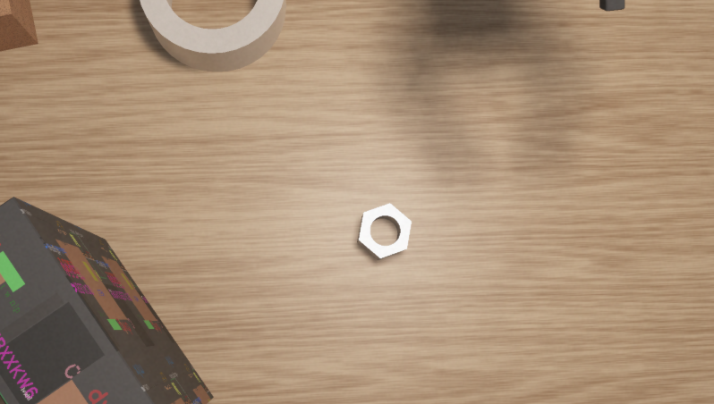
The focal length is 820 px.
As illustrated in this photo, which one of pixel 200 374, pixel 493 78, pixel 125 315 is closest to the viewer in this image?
pixel 125 315

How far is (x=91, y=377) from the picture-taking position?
0.426 meters

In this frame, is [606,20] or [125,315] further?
[606,20]

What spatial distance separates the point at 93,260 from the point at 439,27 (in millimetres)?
349

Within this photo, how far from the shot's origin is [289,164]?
67.6 centimetres

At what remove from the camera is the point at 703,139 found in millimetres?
707

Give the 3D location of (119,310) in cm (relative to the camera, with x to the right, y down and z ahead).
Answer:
(-14.7, 6.7, 50.8)

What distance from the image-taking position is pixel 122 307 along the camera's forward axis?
1.722 feet

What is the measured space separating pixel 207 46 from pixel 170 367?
9.76 inches

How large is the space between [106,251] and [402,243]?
8.92 inches

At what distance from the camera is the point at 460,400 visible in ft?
2.159

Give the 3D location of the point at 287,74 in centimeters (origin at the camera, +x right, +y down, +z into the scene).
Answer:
(-5.8, -10.6, 68.7)

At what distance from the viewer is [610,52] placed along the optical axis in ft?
2.337

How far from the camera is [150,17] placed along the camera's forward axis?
63.5 centimetres

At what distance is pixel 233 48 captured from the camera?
0.637 metres

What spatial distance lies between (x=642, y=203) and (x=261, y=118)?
0.327 metres

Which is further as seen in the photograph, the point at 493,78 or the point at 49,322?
the point at 493,78
